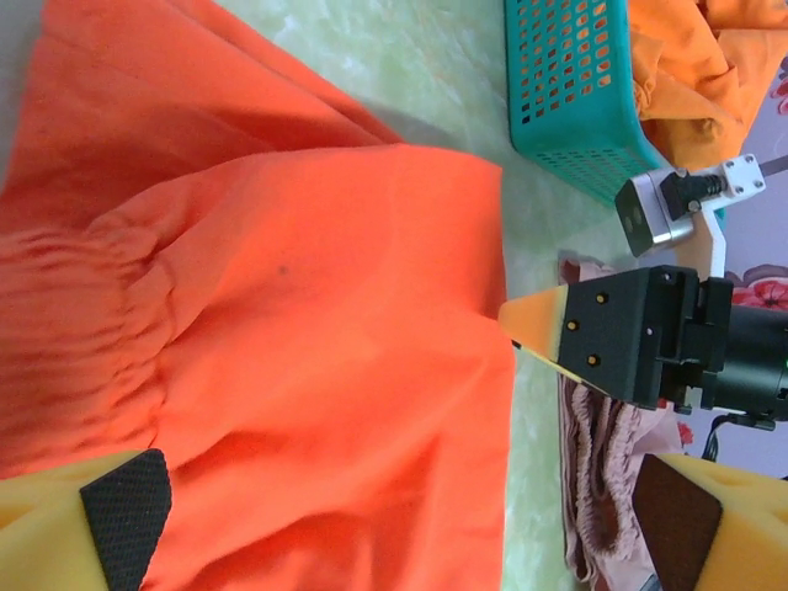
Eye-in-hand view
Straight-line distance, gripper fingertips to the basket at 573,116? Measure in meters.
Approx. 0.33 meters.
